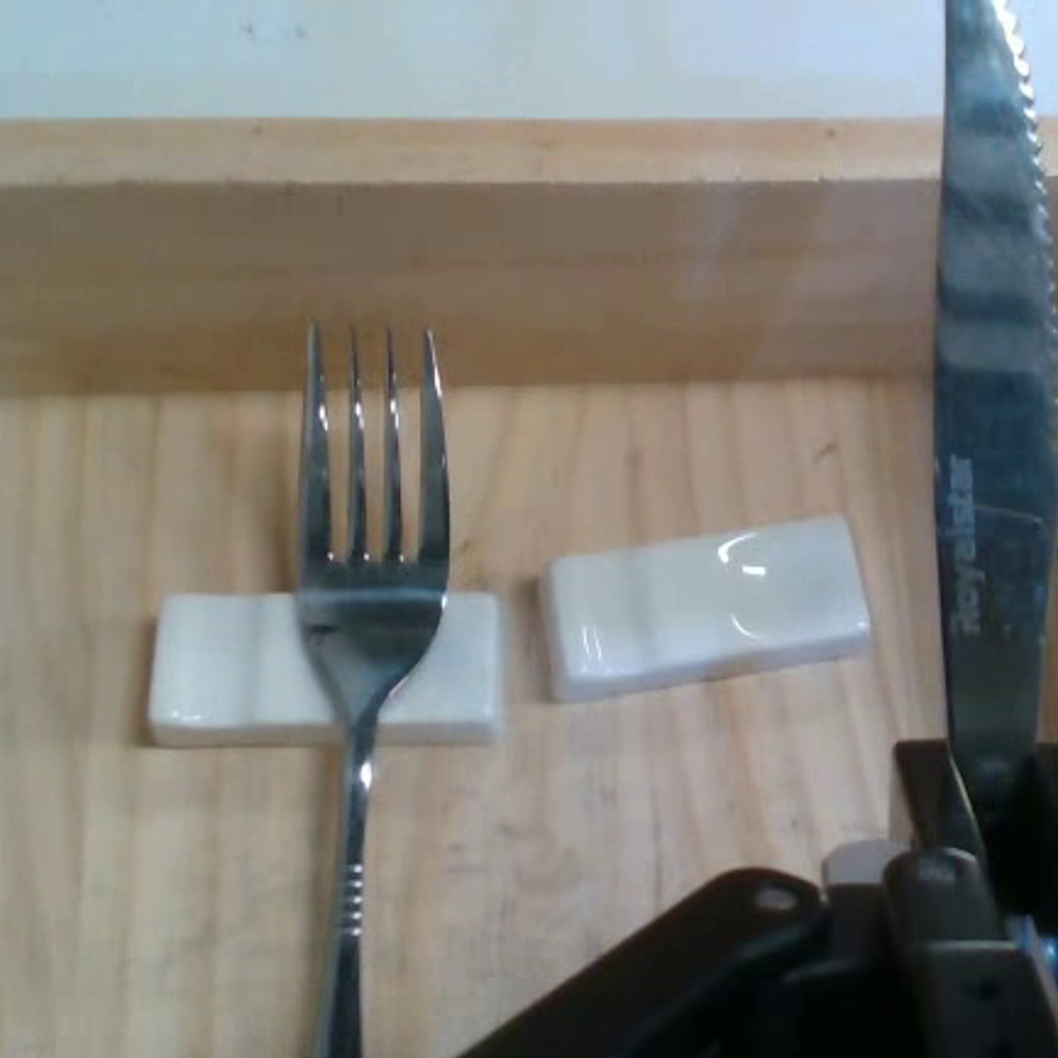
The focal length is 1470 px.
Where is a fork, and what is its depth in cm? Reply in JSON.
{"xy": [370, 609], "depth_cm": 32.5}
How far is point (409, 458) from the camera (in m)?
0.349
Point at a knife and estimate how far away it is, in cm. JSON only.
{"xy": [995, 365], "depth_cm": 17.5}
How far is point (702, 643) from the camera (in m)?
0.343
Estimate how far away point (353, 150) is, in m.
0.300
